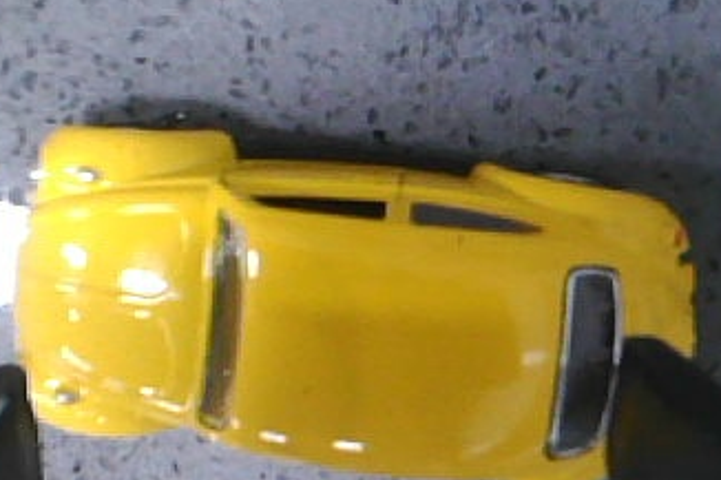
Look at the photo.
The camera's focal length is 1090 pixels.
the car at pixel (352, 317) depth estimate: 6 inches
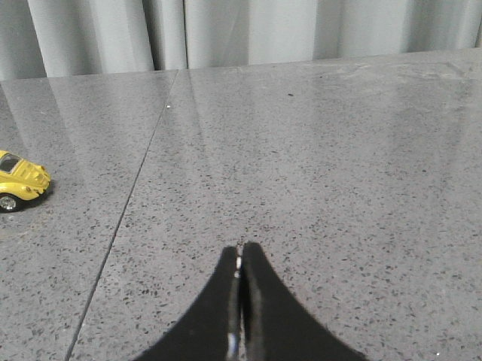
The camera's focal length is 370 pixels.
the car at pixel (24, 180) depth estimate: 11 inches
